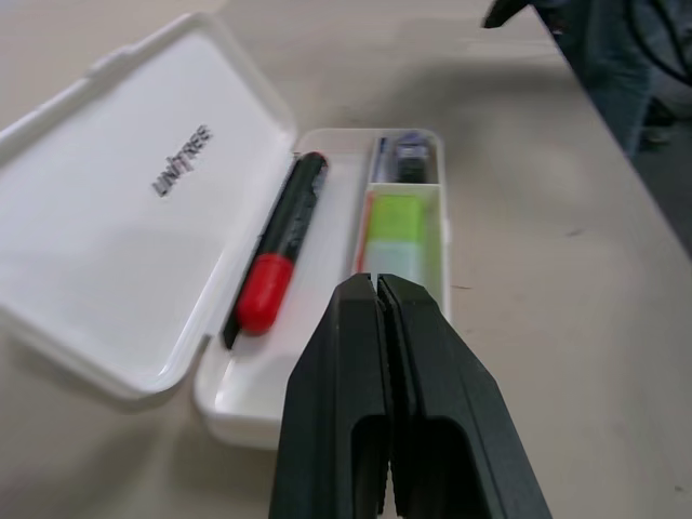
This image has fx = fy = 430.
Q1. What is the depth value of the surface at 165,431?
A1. 5.7 inches

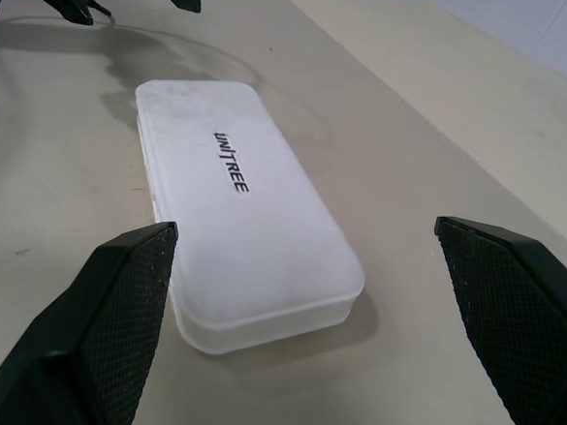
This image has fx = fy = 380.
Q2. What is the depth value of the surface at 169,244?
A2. 3.8 inches

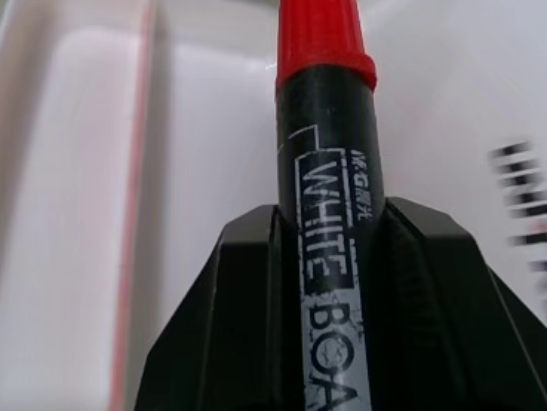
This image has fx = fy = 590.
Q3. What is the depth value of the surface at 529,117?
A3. 4.8 inches

